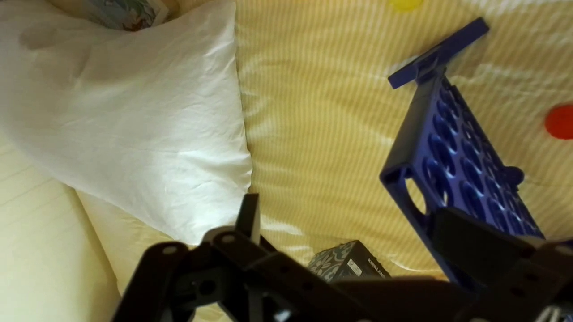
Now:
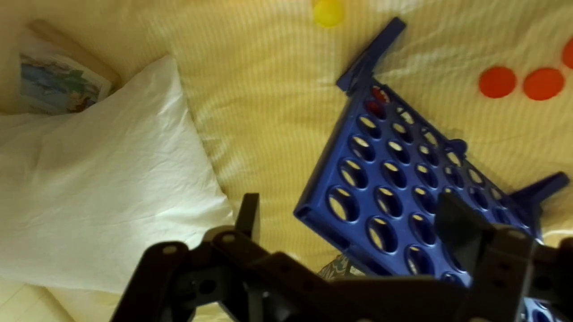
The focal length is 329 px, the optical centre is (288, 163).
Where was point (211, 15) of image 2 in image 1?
out of view
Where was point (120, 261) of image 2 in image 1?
[135, 184]
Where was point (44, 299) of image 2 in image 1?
[69, 194]
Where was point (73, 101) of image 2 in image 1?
[130, 19]
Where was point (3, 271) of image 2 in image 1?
[34, 161]
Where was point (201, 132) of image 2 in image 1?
[242, 84]
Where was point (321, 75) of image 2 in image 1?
[377, 61]
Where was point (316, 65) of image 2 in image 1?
[376, 48]
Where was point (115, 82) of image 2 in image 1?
[173, 10]
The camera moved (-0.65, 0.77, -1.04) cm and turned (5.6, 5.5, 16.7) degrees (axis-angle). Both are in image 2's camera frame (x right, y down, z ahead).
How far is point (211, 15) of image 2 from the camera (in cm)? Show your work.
In image 1: out of view, so can't triangulate
Depth by eye ≈ 38.3 cm
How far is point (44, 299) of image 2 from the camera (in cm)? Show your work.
In image 1: (69, 194)
Lens distortion: small
With the camera's turn undone = (69, 194) rotated by (-5.6, -5.5, -16.7) degrees = (40, 303)
Shift in x = 40 - 44 = -4 px, too small to triangulate
Depth by eye ≈ 109.0 cm
